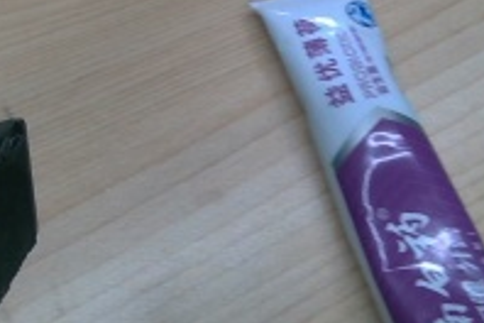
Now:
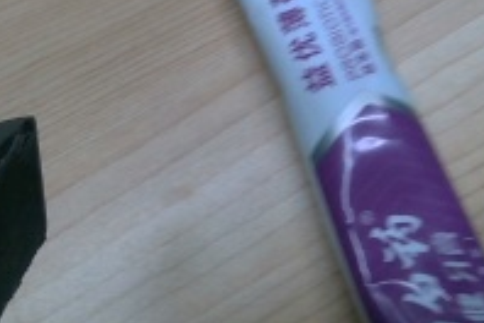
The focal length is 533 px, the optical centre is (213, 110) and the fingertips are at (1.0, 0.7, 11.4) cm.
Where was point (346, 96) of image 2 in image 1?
[364, 111]
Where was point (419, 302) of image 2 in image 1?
[429, 287]
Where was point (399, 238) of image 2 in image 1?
[411, 233]
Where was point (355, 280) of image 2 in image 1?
[373, 269]
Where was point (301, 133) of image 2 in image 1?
[324, 143]
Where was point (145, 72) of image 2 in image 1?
[183, 89]
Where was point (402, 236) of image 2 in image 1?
[413, 230]
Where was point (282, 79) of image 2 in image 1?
[306, 97]
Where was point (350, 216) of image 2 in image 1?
[369, 211]
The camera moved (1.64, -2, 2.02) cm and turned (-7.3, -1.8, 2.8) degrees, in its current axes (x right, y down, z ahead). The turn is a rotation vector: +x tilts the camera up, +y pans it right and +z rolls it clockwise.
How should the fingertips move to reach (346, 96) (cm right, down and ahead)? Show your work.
In image 1: (364, 111)
Lens distortion: small
Without the rotation = (364, 111) rotated by (7.3, 1.8, -2.8) degrees = (382, 34)
Parallax in y = 34 − 96 = -62 px
Pixels from centre = 34 − 110 = -76 px
Depth = (focal length × move down − pixels from centre × move ahead) / parallax = (533 × (-2) − (-76) × 2.02) / (-62) = (-1066 − (-153.52)) / (-62) = -912.48 / (-62) = 14.7 cm
Right of the camera = (x − centre x) × depth / focal length = (346 − 213) × 14.7 / 533 = 3.7 cm
Down from the camera = (y − centre y) × depth / focal length = (96 − 110) × 14.7 / 533 = -0.4 cm
Offset = (right, down, depth) − fingertips = (3.7, -0.4, 14.7) − (1.0, 0.7, 11.4) = (2.7, -1.1, 3.3) cm
Between the fingers? no
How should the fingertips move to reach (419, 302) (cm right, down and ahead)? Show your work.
In image 1: (429, 287)
Lens distortion: small
Without the rotation = (429, 287) rotated by (7.3, 1.8, -2.8) degrees = (448, 205)
Parallax in y = 205 − 302 = -97 px
Pixels from centre = 205 − 110 = 95 px
Depth = (focal length × move down − pixels from centre × move ahead) / parallax = (533 × (-2) − 95 × 2.02) / (-97) = (-1066 − 191.9) / (-97) = -1257.9 / (-97) = 13.0 cm
Right of the camera = (x − centre x) × depth / focal length = (419 − 213) × 13.0 / 533 = 5.0 cm
Down from the camera = (y − centre y) × depth / focal length = (302 − 110) × 13.0 / 533 = 4.7 cm
Offset = (right, down, depth) − fingertips = (5.0, 4.7, 13.0) − (1.0, 0.7, 11.4) = (4.0, 4.0, 1.6) cm
Between the fingers? no
